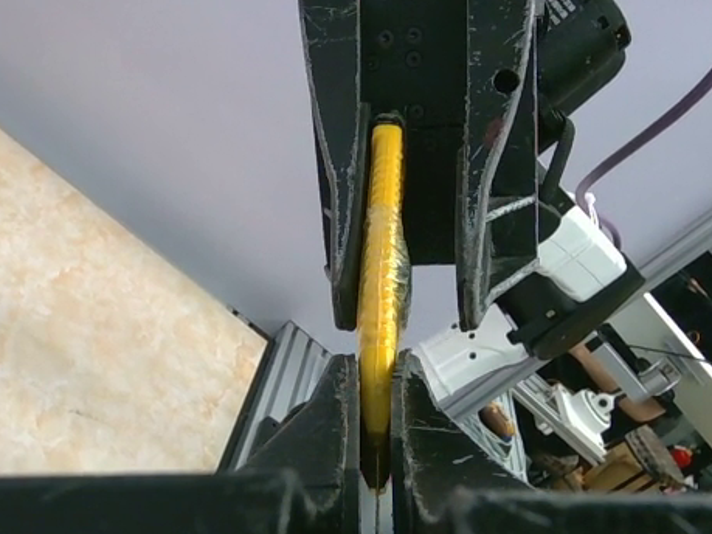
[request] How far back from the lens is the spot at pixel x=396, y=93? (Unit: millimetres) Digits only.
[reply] 216
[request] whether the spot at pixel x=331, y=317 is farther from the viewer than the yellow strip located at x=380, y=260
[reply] yes
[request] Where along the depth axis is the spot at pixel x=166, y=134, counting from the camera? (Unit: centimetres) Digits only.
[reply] 82.6
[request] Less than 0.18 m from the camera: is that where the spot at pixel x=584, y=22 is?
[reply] no
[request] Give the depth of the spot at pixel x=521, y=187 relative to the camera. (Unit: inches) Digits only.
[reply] 8.3
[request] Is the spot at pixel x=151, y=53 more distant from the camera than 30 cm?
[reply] yes
